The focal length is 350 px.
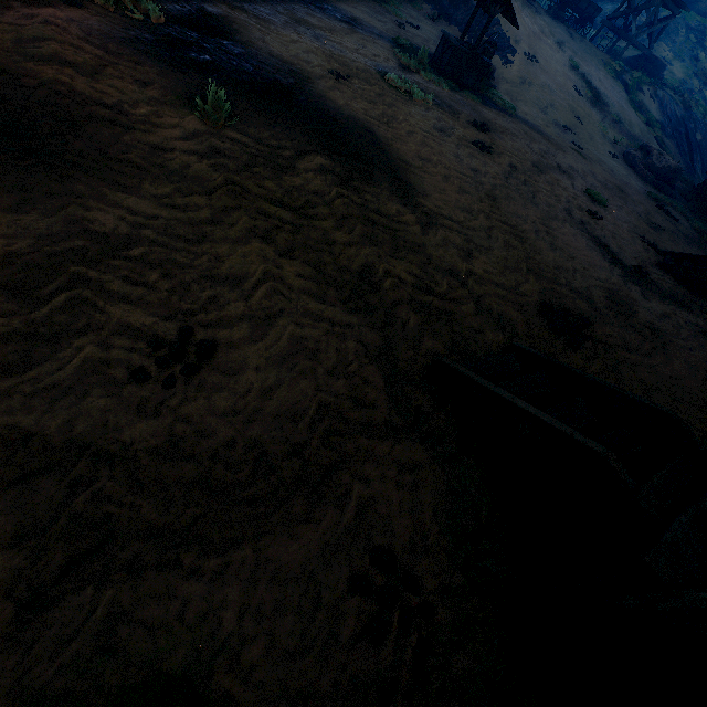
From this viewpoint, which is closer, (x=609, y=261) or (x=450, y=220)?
(x=450, y=220)

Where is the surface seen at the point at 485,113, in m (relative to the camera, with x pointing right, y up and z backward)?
(3.84, 6.98, -10.27)

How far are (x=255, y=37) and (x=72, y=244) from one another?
6.38m

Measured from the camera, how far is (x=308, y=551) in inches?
83.4

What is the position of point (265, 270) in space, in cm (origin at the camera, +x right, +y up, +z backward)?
(-82, 78, -329)

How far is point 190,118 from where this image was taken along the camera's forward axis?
4.20m

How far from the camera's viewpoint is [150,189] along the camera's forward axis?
3.31 meters

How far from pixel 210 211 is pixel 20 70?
2.47 meters

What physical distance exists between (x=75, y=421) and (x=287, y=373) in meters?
1.33

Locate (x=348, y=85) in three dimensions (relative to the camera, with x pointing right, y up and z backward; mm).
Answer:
(-99, 5340, -7047)

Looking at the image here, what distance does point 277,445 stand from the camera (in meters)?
2.41

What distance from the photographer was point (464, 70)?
11.0m

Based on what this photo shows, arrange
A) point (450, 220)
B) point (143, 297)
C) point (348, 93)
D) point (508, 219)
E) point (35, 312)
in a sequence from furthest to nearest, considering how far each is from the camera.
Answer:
1. point (348, 93)
2. point (508, 219)
3. point (450, 220)
4. point (143, 297)
5. point (35, 312)

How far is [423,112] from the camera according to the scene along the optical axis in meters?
7.95

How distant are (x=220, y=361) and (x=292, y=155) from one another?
11.2 ft

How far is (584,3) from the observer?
23.6 meters

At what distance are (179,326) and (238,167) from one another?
2.41 metres

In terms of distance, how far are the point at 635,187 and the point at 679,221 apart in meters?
1.97

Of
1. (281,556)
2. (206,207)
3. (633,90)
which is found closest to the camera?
(281,556)

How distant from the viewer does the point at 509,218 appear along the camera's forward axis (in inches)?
253

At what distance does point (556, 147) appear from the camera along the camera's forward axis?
11.5m

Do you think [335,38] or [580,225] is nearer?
[580,225]

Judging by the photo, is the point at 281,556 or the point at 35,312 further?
the point at 35,312
